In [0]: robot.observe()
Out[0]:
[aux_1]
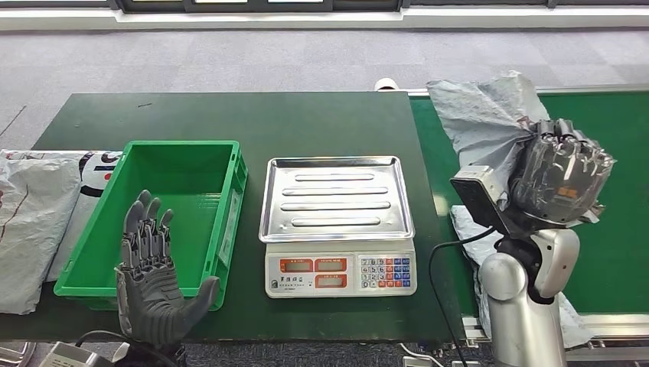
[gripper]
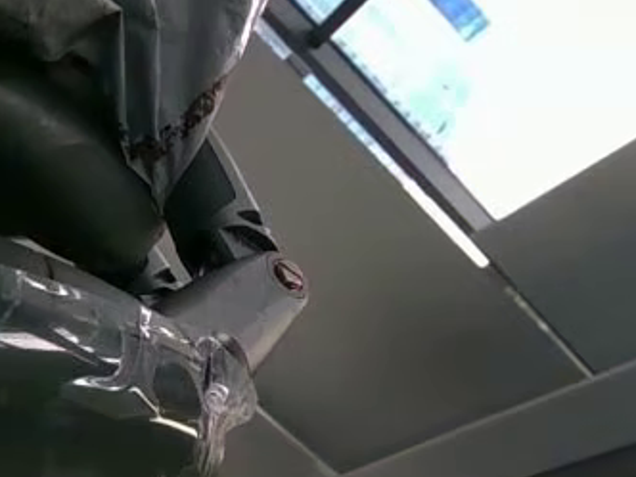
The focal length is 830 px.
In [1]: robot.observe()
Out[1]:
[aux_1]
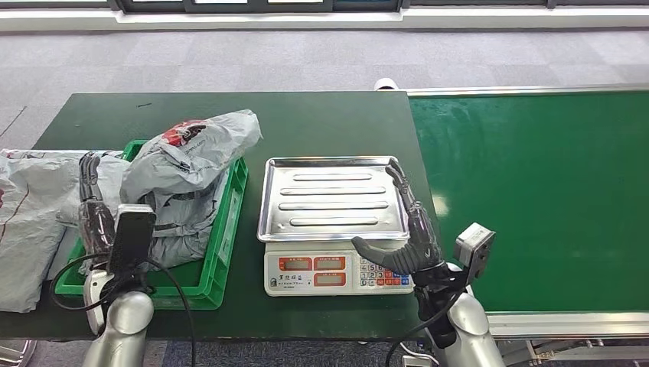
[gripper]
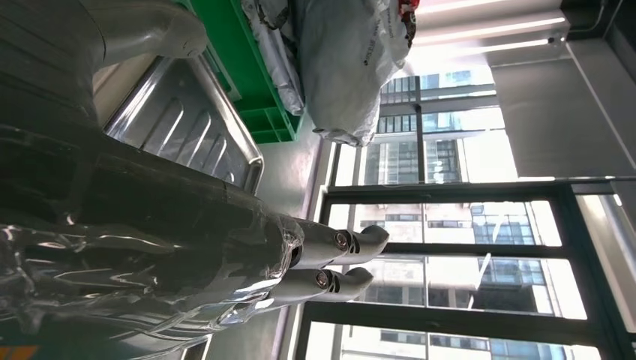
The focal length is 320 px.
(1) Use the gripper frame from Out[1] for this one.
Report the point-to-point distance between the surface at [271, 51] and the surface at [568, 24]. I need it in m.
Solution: Roughly 3.53 meters in a straight line.
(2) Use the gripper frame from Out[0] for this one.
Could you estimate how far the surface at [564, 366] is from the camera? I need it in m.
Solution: I'd say 2.82 meters.
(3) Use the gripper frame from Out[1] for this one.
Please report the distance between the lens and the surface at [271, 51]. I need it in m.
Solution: Depth: 0.43 meters.
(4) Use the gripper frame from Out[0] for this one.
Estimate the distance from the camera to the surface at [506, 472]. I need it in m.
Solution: 2.99 meters or so.
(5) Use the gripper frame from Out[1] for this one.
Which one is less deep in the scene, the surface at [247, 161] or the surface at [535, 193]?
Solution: The surface at [247, 161] is the nearer one.
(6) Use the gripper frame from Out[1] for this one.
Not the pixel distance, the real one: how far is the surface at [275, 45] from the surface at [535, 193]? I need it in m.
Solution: 2.62 meters
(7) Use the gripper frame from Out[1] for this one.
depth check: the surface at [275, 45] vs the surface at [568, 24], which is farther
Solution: the surface at [568, 24]
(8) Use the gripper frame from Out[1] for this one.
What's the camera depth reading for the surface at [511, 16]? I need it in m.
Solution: 2.88 meters.
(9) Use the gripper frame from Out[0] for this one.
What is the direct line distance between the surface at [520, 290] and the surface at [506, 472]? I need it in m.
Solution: Close to 0.71 meters.
